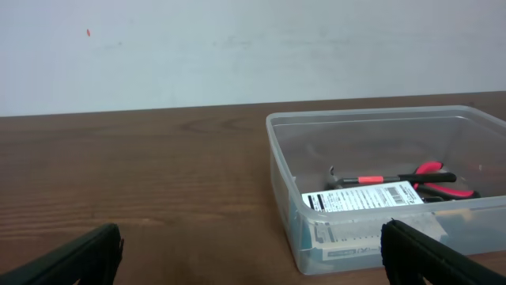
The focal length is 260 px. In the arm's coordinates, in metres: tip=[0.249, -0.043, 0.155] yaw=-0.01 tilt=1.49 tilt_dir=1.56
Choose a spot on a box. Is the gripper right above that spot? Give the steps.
Box: at (375, 142)
Where the gripper would land: below the picture
Gap right in the picture ≈ 0.188 m
Gap up in the picture ≈ 0.277 m
Picture right, in the arm's axes = (cos(yaw), sin(yaw)) = (cos(-0.01), sin(-0.01)) = (1.000, -0.010)
Picture up, in the arm's axes = (-sin(yaw), cos(yaw)) = (0.010, 1.000)
Move = gap right × picture right + gap up × picture up = 0.188 × (1.000, -0.010) + 0.277 × (0.010, 1.000) = (0.191, 0.275) m
Target = tip + move = (0.249, -0.043) + (0.191, 0.275) = (0.440, 0.232) m
Length of the move = √(0.191² + 0.275²) = 0.335 m
Lined up (within 0.02 m)? 0.335 ≥ 0.02, so no
